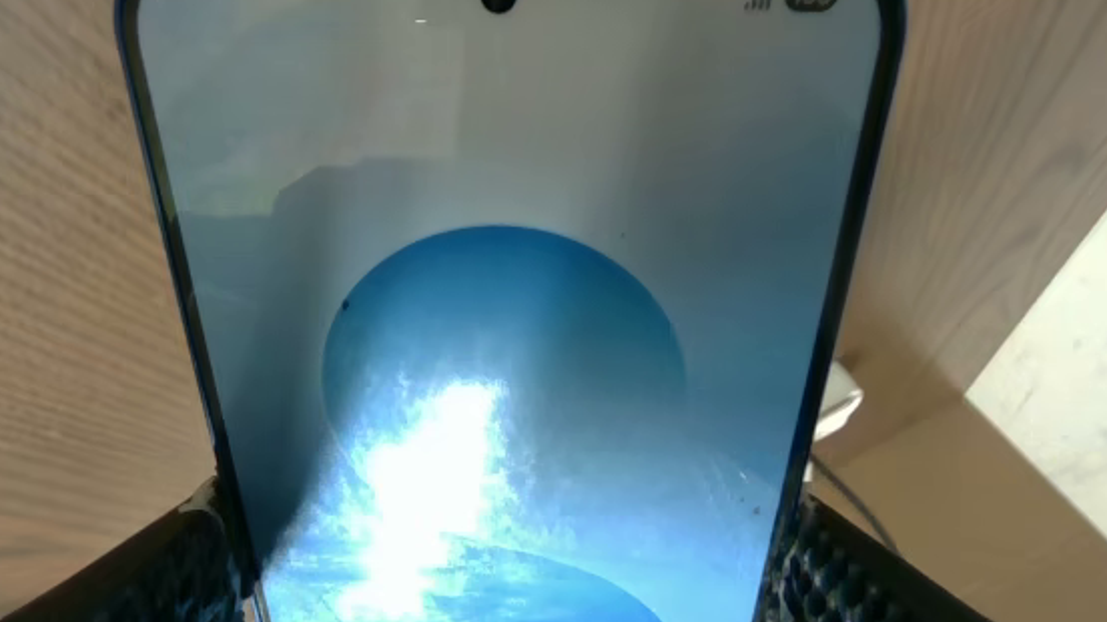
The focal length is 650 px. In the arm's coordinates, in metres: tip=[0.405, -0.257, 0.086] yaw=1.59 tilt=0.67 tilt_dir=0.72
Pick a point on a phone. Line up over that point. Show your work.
Phone: pixel (512, 340)
Where the gripper would land: (510, 530)
Error right in the picture ≈ 0.006 m
Error up in the picture ≈ 0.032 m
Picture right, in the arm's axes = (cos(yaw), sin(yaw)) = (cos(1.59), sin(1.59)) = (-0.019, 1.000)
Picture up, in the arm's axes = (-sin(yaw), cos(yaw)) = (-1.000, -0.019)
Move = error right * picture right + error up * picture up = 0.006 * (-0.019, 1.000) + 0.032 * (-1.000, -0.019) = (-0.032, 0.005) m
Target = tip + move = (0.405, -0.257) + (-0.032, 0.005) = (0.373, -0.252) m
Length of the move = sqrt((-0.032)^2 + 0.005^2) = 0.032 m
Lined up already (within 0.02 m)? 0.032 >= 0.02, so no
